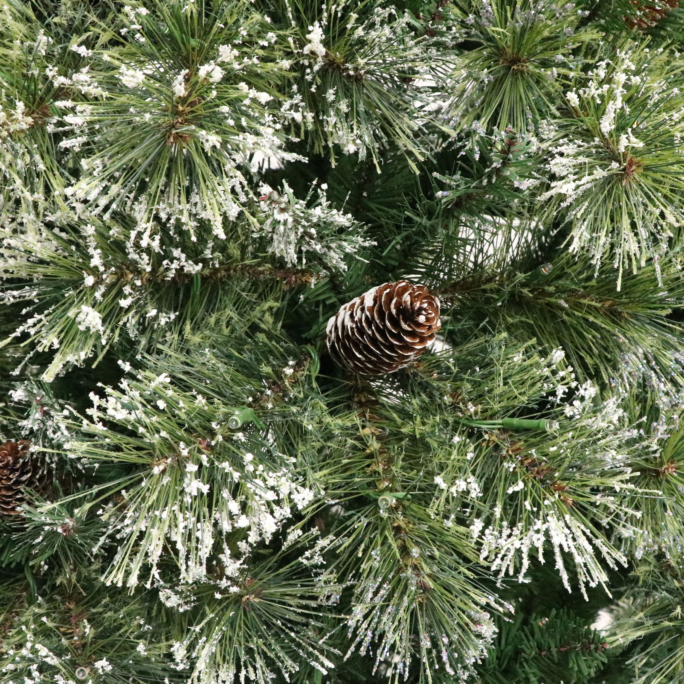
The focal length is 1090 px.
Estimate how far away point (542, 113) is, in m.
0.592
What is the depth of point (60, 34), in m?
0.612
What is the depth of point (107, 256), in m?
0.594
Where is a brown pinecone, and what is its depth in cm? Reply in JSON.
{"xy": [383, 328], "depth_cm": 55.8}
